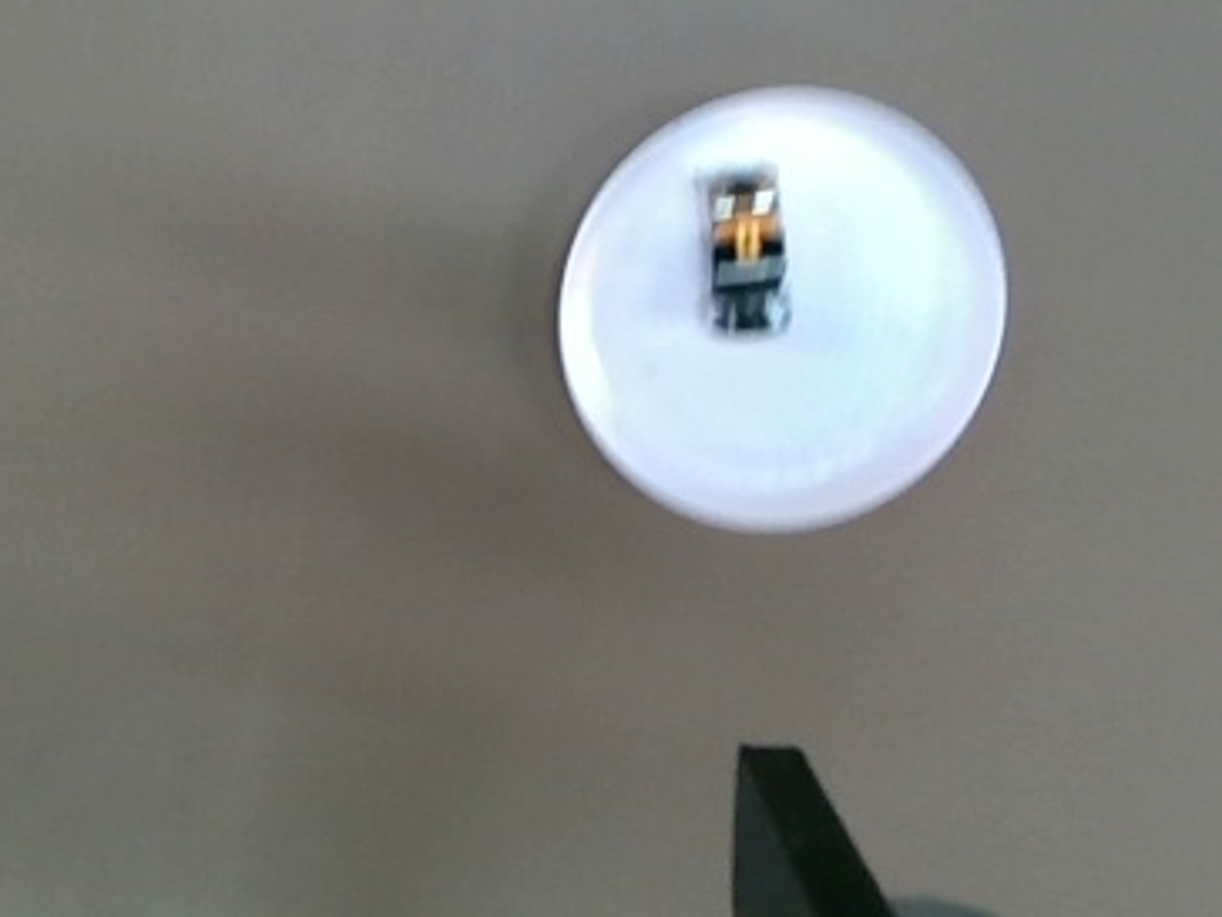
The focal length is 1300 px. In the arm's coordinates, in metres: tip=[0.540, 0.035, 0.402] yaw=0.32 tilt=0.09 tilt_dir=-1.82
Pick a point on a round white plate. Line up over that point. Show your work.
Round white plate: at (797, 424)
Spot straight below the gripper: (461, 264)
Error right in the image ≈ 0.146 m
Error up in the image ≈ -0.072 m
Image right, in the arm's axes = (cos(yaw), sin(yaw)) = (cos(0.32), sin(0.32)) = (0.949, 0.315)
Image up, in the arm's axes = (-sin(yaw), cos(yaw)) = (-0.315, 0.949)
Move = error right × image right + error up × image up = 0.146 × (0.949, 0.315) + (-0.072) × (-0.315, 0.949) = (0.161, -0.022) m
New position = tip + move = (0.540, 0.035) + (0.161, -0.022) = (0.701, 0.013) m
Length of the move = √(0.161² + (-0.022)²) = 0.162 m
Lined up before the move (within 0.02 m)? 0.162 ≥ 0.02, so no
